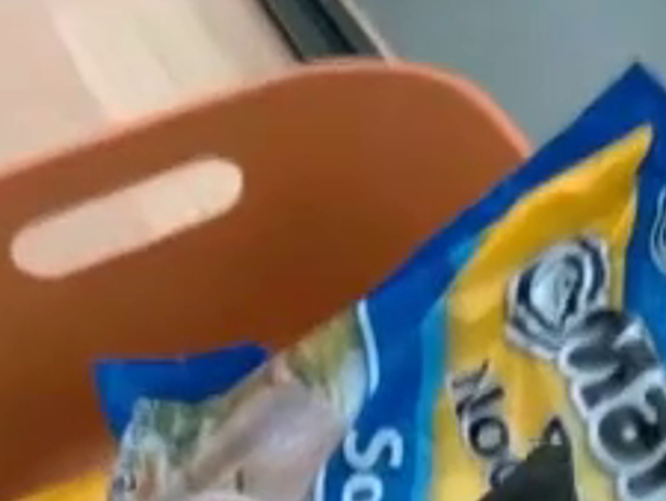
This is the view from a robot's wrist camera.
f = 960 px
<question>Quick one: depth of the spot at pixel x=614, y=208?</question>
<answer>5.1in</answer>
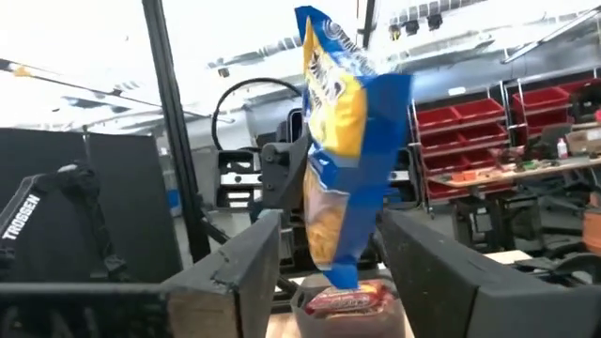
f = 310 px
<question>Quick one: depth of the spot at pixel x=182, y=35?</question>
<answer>148.5in</answer>
